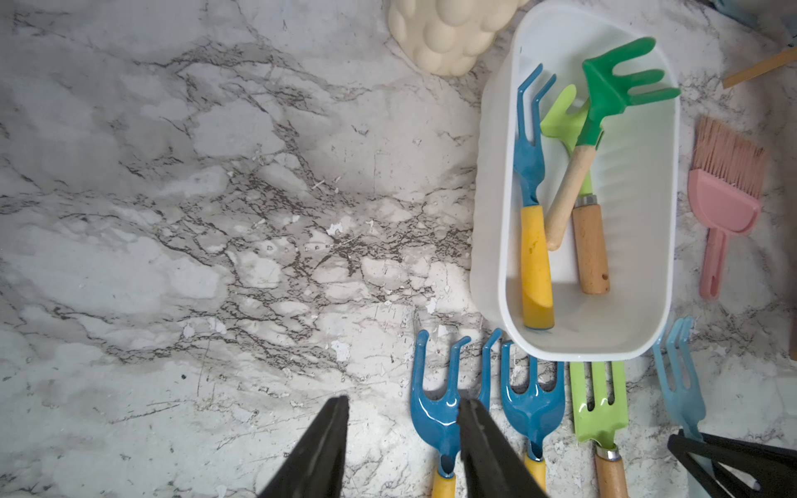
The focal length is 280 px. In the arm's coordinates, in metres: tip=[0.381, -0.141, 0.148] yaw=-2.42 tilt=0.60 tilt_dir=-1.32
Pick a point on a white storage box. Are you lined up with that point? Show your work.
White storage box: pixel (607, 327)
Spot straight below the gripper: (352, 330)
Gap right in the picture ~ 0.215 m
Gap up in the picture ~ -0.003 m
Picture right, in the arm's axes = (cos(yaw), sin(yaw)) = (cos(-2.42), sin(-2.42)) = (-0.751, -0.661)
Picture up, in the arm's axes = (-sin(yaw), cos(yaw)) = (0.661, -0.751)
Move = gap right * picture right + gap up * picture up = 0.215 * (-0.751, -0.661) + (-0.003) * (0.661, -0.751) = (-0.163, -0.140) m
Goal = tip + move = (0.381, -0.141) + (-0.163, -0.140) = (0.218, -0.281) m
Distance to move = sqrt((-0.163)**2 + (-0.140)**2) = 0.215 m
Lined up (within 0.02 m)? 0.215 >= 0.02, so no
